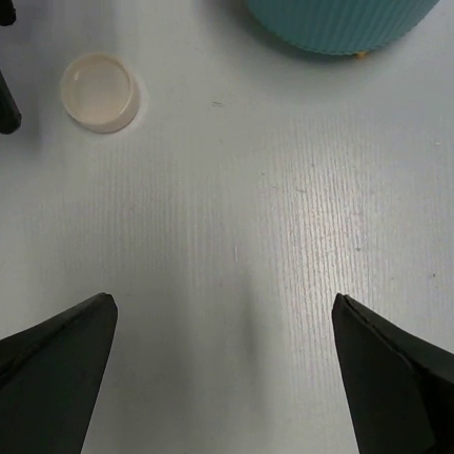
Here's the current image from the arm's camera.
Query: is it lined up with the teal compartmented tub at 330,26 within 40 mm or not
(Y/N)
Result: N
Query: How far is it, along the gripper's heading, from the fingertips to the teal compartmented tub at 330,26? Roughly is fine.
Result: ~16 cm
